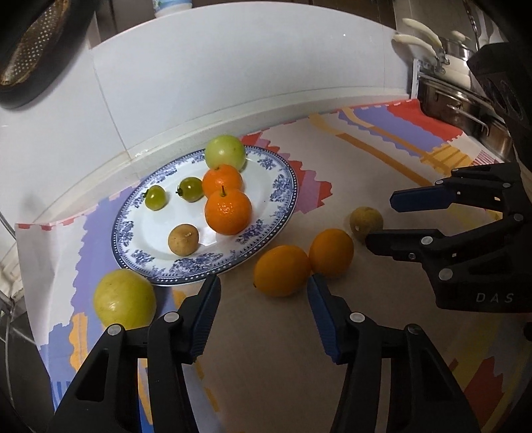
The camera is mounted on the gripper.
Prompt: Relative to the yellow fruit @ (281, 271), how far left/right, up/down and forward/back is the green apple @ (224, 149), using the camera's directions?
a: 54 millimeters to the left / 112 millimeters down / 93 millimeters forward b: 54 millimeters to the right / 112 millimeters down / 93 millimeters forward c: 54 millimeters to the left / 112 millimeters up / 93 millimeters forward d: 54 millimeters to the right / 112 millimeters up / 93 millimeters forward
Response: c: 54 millimeters to the left / 112 millimeters up / 93 millimeters forward

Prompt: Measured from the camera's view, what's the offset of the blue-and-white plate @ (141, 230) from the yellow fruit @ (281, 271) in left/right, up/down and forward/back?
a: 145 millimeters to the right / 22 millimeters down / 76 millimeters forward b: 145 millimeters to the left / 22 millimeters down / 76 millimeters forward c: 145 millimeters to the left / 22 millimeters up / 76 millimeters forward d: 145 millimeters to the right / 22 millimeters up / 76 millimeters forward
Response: c: 145 millimeters to the left / 22 millimeters up / 76 millimeters forward

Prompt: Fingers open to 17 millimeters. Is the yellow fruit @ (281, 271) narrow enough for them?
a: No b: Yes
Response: a: No

